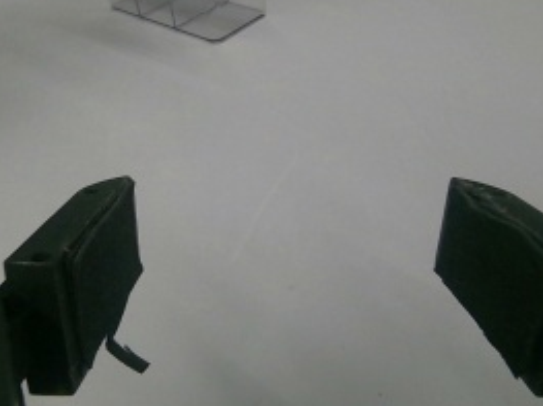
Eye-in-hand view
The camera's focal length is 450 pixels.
Prompt: Need to know if the spot at pixel (321,248) is further from the camera than the spot at pixel (250,345). Answer in JSON.
Response: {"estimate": true}

Prompt: Distance from camera: which is greater, the spot at pixel (349,215) or the spot at pixel (535,62)? Answer in JSON.
Response: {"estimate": "spot at pixel (535,62)"}

Prompt: How far apart are the spot at pixel (250,345) and the spot at pixel (535,62) in real space, point to point in mm? Answer in JSON.
Response: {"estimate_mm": 242}

